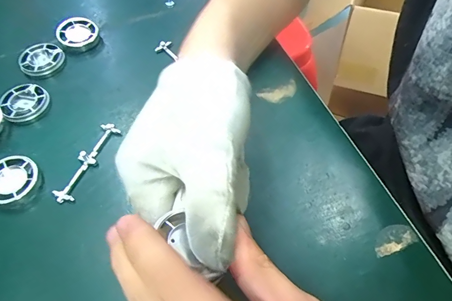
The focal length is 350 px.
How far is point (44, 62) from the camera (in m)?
0.325
